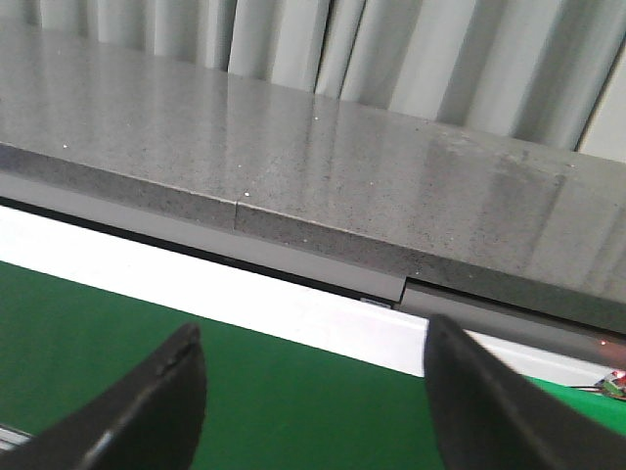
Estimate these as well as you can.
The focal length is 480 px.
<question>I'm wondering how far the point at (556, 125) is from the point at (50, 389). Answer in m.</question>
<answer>~1.078 metres</answer>
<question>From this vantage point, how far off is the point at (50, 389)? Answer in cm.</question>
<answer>~34.9 centimetres</answer>
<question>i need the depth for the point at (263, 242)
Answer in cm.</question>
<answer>~61.4 centimetres</answer>
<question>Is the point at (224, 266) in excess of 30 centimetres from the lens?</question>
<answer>yes</answer>
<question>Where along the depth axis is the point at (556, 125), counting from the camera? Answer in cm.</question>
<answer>~107.0 centimetres</answer>
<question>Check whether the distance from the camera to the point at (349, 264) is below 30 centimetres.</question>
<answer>no</answer>
